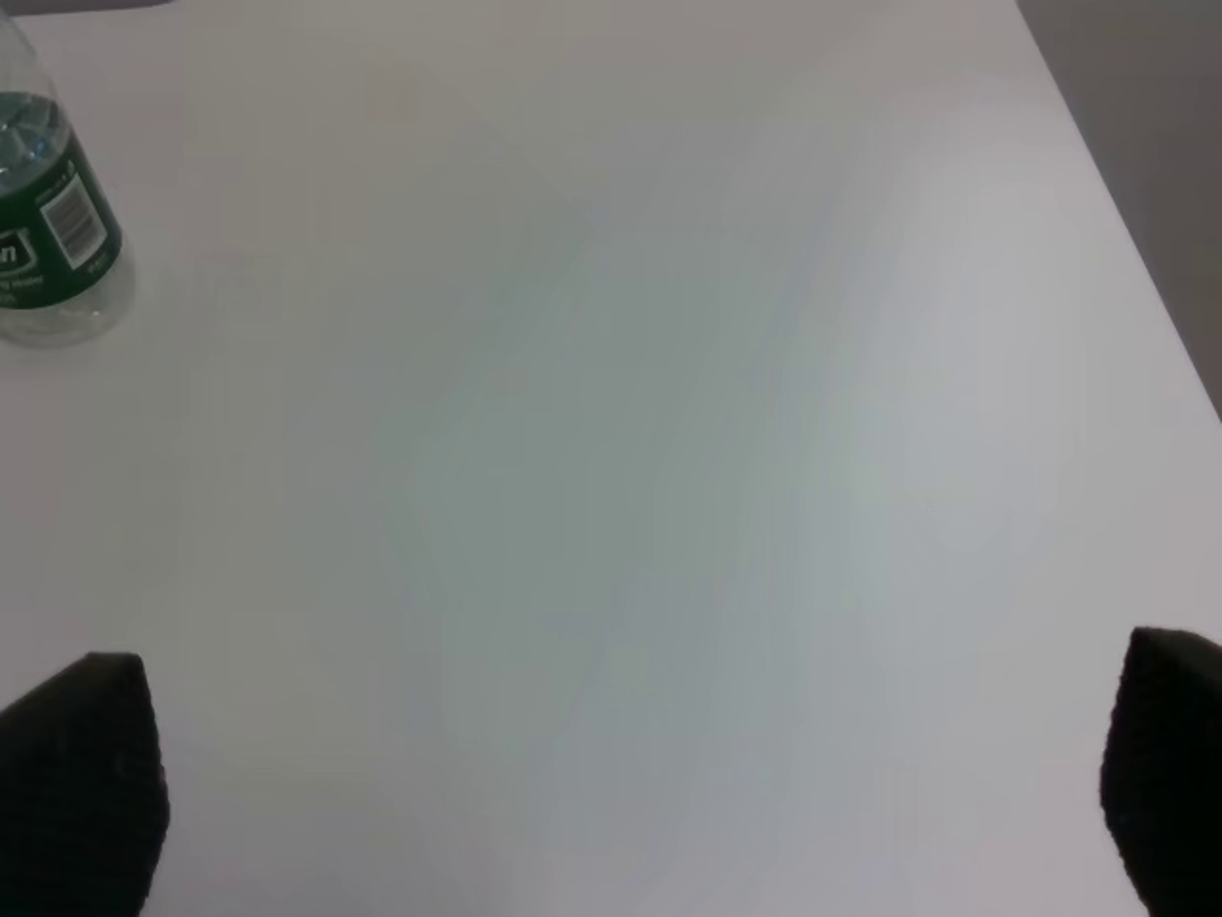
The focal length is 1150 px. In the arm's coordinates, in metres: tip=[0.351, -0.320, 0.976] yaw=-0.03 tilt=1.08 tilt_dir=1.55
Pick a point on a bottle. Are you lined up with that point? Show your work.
Bottle: at (48, 213)
Spot straight below the gripper: below the image
Gap right in the image ≈ -0.189 m
Gap up in the image ≈ 0.253 m
Image right, in the arm's axes = (cos(yaw), sin(yaw)) = (cos(-0.03), sin(-0.03)) = (1.000, -0.030)
Image up, in the arm's axes = (-sin(yaw), cos(yaw)) = (0.030, 1.000)
Move = gap right · image right + gap up · image up = -0.189 · (1.000, -0.030) + 0.253 · (0.030, 1.000) = (-0.181, 0.259) m
New position = tip + move = (0.351, -0.320) + (-0.181, 0.259) = (0.170, -0.061) m
Distance to move = √((-0.181)² + 0.259²) = 0.316 m
Lined up (within 0.02 m)? 0.316 ≥ 0.02, so no
